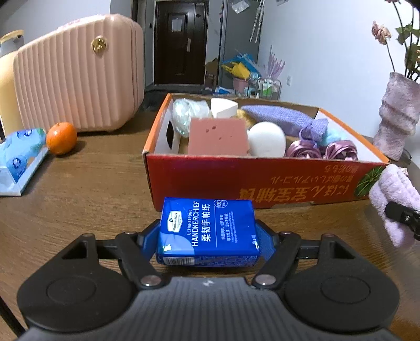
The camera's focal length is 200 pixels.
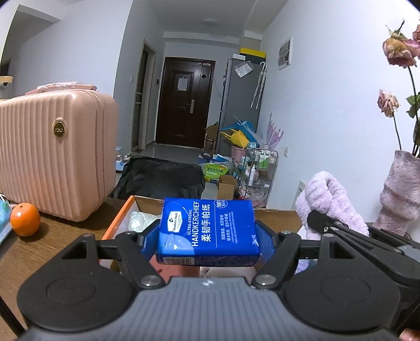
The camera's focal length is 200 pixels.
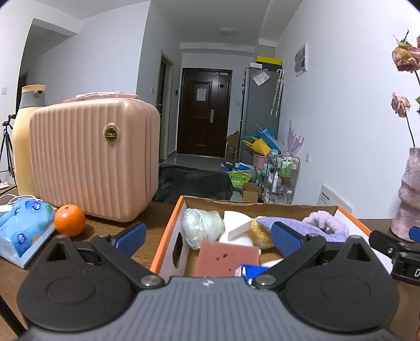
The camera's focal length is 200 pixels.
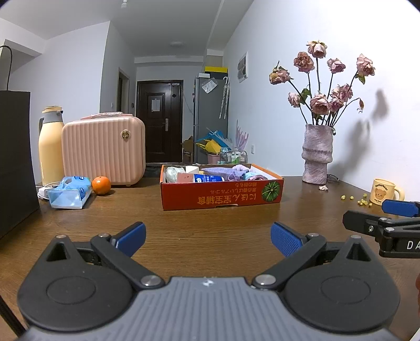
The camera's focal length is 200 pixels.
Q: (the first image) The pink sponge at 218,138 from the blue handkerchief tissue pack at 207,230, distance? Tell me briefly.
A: Somewhere around 0.121 meters.
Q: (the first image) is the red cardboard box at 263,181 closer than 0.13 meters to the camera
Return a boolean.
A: False
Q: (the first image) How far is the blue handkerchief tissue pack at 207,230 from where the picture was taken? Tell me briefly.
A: It's roughly 0.133 meters from the lens.
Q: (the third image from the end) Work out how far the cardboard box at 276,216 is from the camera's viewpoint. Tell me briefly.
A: Roughly 0.330 meters from the viewpoint.
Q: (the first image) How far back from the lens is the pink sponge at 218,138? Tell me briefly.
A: The depth is 0.223 meters.
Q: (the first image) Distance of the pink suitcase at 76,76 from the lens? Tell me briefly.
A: Maybe 0.262 meters.
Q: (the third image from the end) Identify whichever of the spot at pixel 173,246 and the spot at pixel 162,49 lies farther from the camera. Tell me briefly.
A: The farther one is the spot at pixel 162,49.
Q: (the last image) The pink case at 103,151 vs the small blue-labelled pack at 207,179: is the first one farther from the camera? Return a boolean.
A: True
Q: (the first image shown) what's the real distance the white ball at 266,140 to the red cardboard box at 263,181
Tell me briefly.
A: Looks like 0.094 meters.
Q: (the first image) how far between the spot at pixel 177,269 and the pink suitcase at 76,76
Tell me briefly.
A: The distance is about 0.354 meters.
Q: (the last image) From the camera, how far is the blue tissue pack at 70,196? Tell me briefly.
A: About 0.414 meters from the camera.
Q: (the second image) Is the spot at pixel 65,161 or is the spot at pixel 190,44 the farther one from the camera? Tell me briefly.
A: I'd go with the spot at pixel 190,44.
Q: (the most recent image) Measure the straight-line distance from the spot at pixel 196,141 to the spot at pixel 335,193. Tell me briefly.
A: Approximately 2.759 meters.
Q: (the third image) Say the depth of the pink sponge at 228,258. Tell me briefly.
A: Approximately 0.205 meters.
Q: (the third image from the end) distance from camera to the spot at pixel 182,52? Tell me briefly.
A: Estimated at 3.854 meters.
